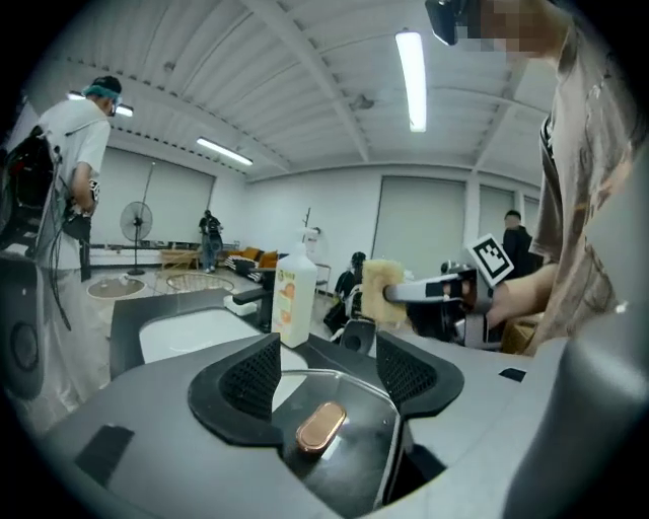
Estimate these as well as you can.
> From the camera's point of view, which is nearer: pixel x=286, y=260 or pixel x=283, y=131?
pixel x=286, y=260
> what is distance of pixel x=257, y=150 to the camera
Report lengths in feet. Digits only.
8.7
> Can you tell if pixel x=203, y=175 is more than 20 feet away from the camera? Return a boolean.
False
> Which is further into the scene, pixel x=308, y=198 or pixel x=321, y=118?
pixel x=308, y=198
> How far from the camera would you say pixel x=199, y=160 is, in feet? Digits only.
9.7
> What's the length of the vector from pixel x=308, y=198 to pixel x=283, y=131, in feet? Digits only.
5.0
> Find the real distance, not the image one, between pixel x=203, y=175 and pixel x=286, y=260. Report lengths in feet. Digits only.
16.3
